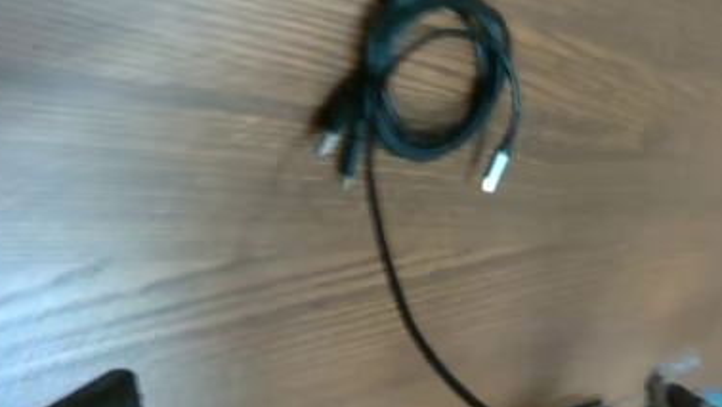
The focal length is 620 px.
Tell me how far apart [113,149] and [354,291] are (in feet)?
0.597

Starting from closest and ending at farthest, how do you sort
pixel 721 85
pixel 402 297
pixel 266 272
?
pixel 266 272 → pixel 402 297 → pixel 721 85

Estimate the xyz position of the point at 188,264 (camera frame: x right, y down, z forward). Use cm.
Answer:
(-9.0, 3.2, 33.4)

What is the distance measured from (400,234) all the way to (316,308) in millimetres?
72

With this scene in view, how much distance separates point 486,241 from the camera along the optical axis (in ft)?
1.521

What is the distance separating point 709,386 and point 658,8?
691 mm

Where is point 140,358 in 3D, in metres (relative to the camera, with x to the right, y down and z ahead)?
(-0.118, 0.083, 0.344)

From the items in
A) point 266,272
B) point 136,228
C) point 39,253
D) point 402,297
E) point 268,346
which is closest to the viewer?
point 39,253

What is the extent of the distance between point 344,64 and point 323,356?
198 mm

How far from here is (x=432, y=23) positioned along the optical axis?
35.1 cm

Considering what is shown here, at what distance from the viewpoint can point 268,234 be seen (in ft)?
1.161

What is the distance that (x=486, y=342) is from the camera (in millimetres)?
521

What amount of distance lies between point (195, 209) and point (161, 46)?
0.085 metres

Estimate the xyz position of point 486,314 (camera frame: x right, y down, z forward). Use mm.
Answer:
(102, 90, 503)

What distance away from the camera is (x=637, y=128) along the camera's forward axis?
0.509m

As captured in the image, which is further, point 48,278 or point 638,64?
point 638,64

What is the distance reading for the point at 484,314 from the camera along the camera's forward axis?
501 mm

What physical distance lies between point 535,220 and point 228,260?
0.253 metres

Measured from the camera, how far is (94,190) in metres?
0.291

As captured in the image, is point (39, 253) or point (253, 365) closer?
point (39, 253)

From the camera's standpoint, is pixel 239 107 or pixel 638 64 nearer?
pixel 239 107

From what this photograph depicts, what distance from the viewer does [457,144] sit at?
1.277 feet

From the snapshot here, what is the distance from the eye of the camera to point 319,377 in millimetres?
428
